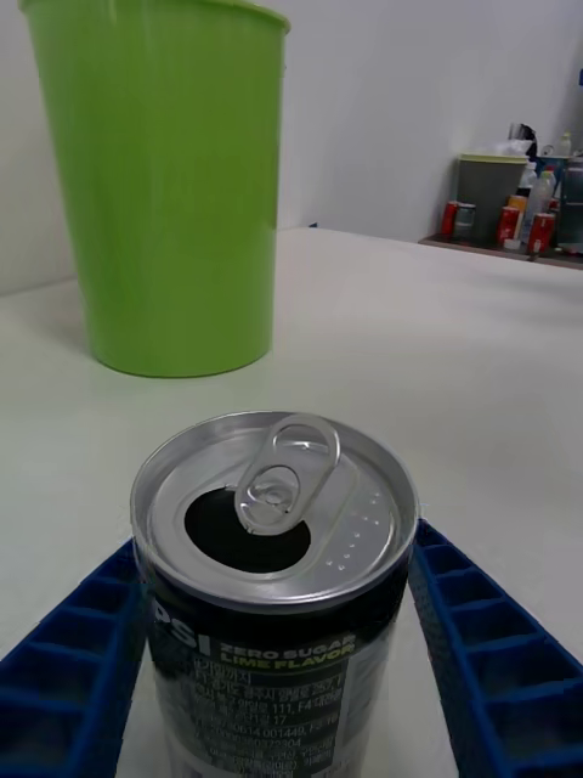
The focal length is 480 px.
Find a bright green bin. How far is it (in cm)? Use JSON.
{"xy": [167, 147], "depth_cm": 27.5}
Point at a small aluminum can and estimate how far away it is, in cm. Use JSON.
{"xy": [509, 216], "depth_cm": 141.4}
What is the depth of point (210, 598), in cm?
7.4
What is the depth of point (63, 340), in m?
0.404
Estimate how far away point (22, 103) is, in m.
0.456
